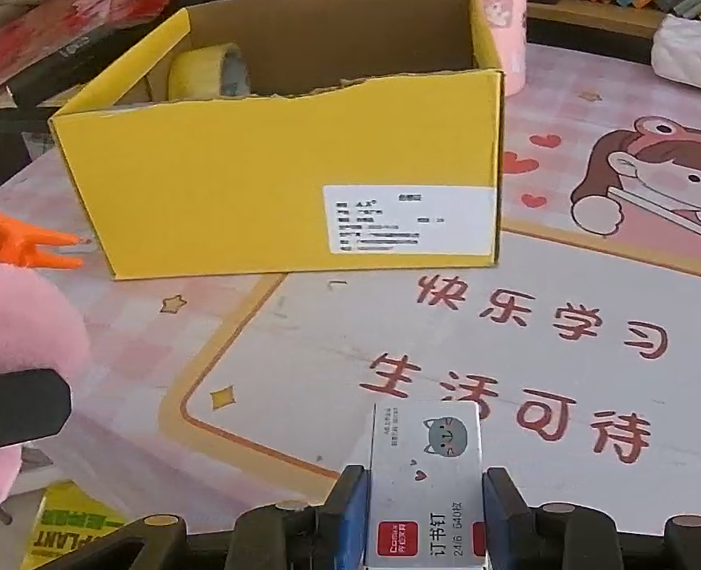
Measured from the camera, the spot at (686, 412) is 241 mm away.
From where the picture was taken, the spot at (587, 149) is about 427 mm away.
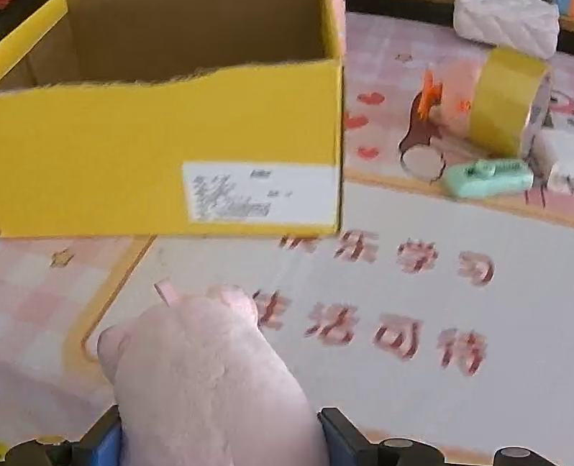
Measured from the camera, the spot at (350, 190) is 375 mm away.
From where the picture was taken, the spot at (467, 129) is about 397 mm away.
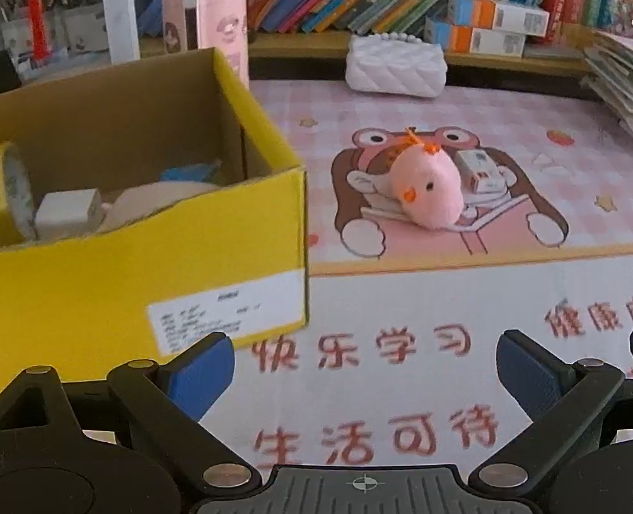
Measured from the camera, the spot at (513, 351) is 124 mm away.
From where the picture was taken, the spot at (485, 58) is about 603 mm away.
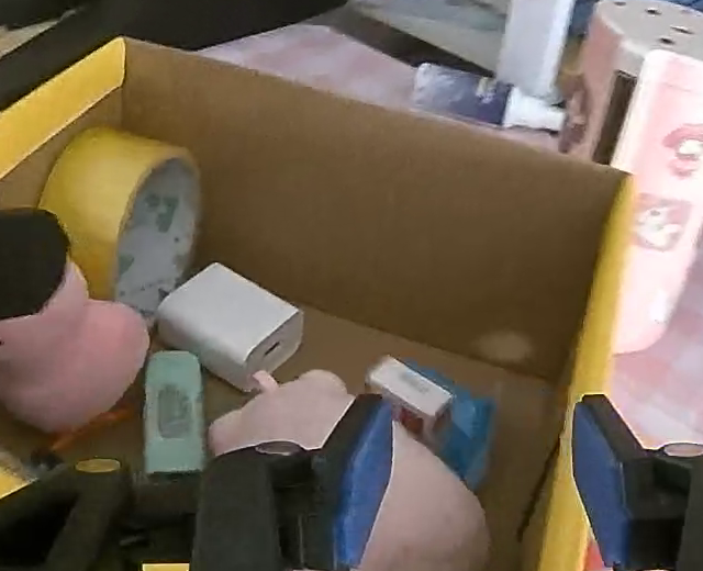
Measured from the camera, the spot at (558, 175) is 314 mm away.
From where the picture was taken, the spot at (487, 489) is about 326 mm away.
